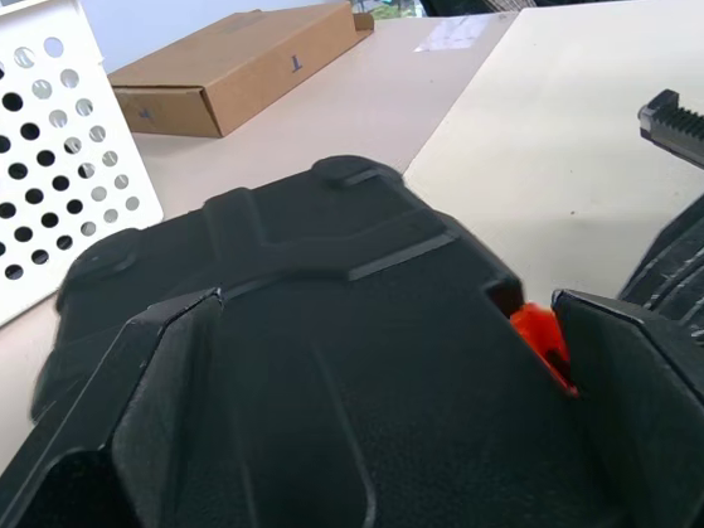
From this vantage point, how far off is pixel (237, 436)? -> about 9.1 centimeters
What's the depth of pixel (539, 362) in this frame? -> about 9.5 centimeters
What is the Euclidean distance between pixel (359, 450) and pixel (8, 255)? -> about 24.3 centimeters
How far does pixel (359, 450) lie from the point of view of this shot? -> about 8.5 centimeters
